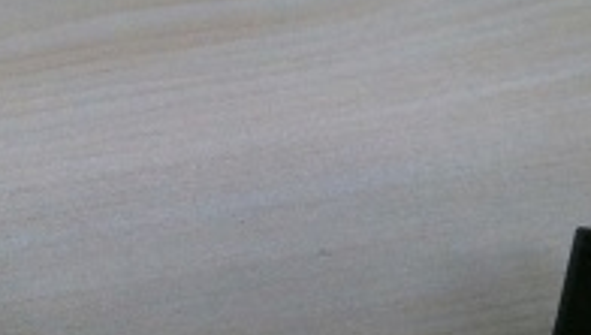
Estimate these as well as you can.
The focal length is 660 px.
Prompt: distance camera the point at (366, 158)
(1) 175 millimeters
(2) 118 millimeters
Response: 2

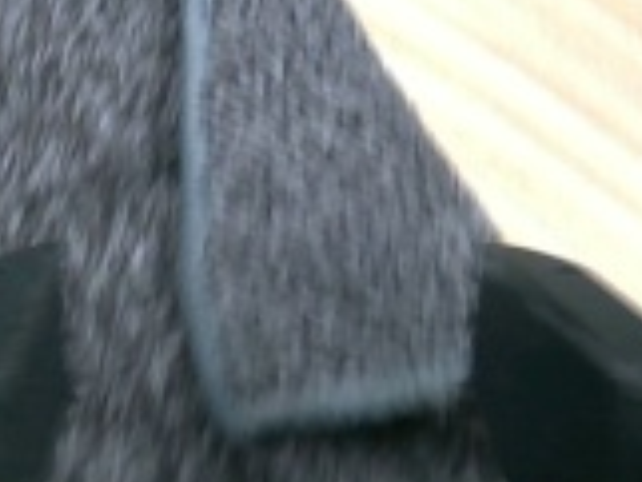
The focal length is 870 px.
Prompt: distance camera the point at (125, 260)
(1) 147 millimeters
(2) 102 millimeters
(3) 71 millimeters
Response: 1

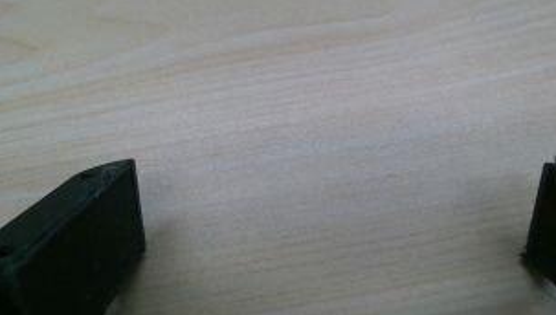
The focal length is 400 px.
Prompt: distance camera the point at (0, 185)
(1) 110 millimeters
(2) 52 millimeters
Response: 1

